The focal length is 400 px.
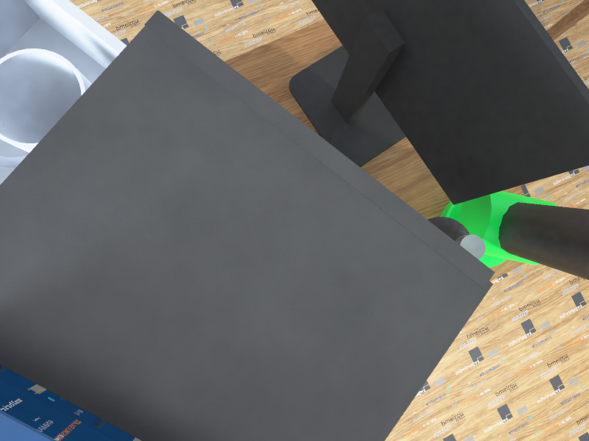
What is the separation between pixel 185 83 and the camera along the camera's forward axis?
0.250 meters

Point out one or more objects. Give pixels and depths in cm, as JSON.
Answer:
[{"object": "monitor", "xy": [449, 91], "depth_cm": 48.8}]

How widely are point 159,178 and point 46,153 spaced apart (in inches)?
2.70

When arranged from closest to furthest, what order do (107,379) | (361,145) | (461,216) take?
(107,379)
(461,216)
(361,145)

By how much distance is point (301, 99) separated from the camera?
76.9 cm

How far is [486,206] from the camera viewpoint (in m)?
0.631

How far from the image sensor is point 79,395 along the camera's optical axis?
8.97 inches

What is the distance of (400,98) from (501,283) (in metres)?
1.110

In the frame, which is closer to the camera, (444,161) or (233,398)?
(233,398)

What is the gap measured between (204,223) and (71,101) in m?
0.237

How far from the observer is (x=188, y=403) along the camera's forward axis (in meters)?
0.231

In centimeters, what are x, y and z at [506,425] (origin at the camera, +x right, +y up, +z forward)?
(73.9, -71.6, 139.4)

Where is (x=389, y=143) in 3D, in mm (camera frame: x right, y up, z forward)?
(185, 149, 773)

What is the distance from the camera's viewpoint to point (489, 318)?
1.427 m

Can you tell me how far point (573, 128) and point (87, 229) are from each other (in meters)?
0.409

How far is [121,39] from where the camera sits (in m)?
1.434

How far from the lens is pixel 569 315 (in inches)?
57.00

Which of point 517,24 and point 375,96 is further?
point 375,96
